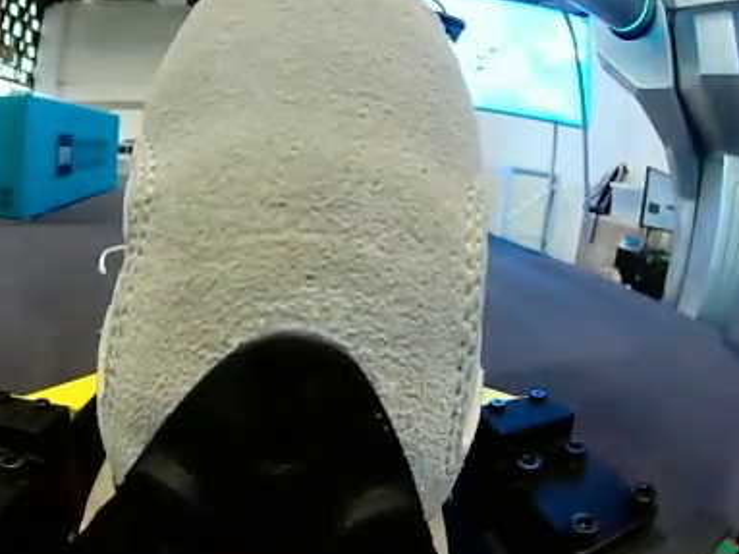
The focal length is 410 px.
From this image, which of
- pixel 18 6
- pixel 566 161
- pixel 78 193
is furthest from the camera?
pixel 18 6

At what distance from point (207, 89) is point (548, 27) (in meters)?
2.356

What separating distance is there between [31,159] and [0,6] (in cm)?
657.3

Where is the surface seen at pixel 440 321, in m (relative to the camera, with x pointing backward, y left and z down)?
(-0.065, -0.012, 0.007)

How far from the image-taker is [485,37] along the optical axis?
1831 millimetres

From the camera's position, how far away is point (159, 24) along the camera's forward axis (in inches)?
192.24

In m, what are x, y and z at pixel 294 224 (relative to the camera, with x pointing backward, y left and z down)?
(-0.056, 0.010, -0.007)

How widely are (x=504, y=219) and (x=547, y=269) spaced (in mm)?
3202

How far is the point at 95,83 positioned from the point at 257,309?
694.1 centimetres

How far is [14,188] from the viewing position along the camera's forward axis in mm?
296

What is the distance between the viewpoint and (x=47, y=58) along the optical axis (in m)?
4.269

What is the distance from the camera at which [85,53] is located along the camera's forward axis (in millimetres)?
4532

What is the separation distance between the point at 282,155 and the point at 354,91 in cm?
1.6

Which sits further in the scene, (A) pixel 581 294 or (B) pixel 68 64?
(B) pixel 68 64

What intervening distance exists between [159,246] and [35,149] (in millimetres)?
429

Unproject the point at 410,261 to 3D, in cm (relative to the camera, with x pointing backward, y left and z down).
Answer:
(-6.2, -0.6, -0.2)

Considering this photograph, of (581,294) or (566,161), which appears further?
(566,161)

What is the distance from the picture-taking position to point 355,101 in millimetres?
60

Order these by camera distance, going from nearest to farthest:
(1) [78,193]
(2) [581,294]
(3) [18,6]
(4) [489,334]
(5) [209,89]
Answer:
(5) [209,89] < (4) [489,334] < (2) [581,294] < (1) [78,193] < (3) [18,6]

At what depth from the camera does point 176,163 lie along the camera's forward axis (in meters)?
0.056

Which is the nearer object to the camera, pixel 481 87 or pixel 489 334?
pixel 489 334

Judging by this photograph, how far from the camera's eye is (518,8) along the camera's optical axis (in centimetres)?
175.3

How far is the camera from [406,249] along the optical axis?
0.202 ft
